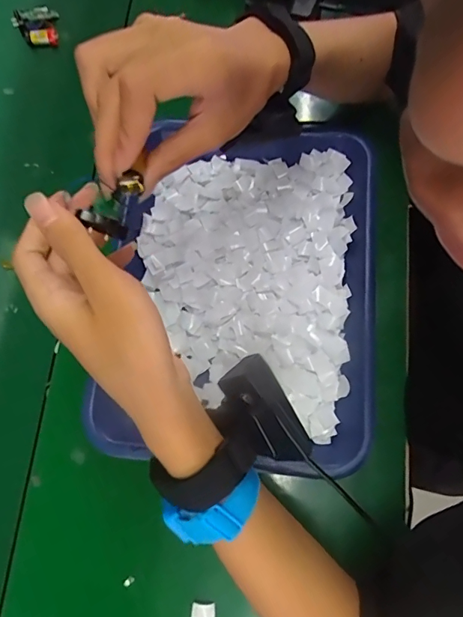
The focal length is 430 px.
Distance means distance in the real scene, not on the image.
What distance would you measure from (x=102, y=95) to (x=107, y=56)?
1.9 cm

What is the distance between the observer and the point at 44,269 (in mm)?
244

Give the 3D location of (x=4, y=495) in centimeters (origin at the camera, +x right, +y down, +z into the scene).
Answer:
(-21.5, 17.7, 40.8)

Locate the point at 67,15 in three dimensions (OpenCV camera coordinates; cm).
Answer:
(-25.0, -44.8, 65.8)

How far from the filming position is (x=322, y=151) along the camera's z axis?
455mm

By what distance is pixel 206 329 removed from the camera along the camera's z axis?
1.370 ft

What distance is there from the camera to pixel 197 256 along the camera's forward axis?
1.419 feet

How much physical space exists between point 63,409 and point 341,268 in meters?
0.307

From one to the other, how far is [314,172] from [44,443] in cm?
38.8

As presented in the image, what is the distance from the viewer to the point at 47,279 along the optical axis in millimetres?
238

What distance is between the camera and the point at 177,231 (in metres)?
0.443

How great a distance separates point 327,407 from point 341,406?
0.012m

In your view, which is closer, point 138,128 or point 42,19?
point 138,128

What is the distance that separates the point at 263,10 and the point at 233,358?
27.3cm

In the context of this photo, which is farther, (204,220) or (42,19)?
(42,19)

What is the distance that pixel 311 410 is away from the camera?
0.392m

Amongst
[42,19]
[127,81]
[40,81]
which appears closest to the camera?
[127,81]

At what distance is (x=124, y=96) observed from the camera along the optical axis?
0.214 m

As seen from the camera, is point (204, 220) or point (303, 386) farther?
point (204, 220)

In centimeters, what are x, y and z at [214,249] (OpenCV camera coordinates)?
(-1.7, -5.9, 43.2)

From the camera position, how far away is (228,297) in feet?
1.387

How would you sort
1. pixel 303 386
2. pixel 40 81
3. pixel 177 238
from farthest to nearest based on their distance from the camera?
pixel 40 81 > pixel 177 238 > pixel 303 386

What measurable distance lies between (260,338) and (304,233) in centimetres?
11.7
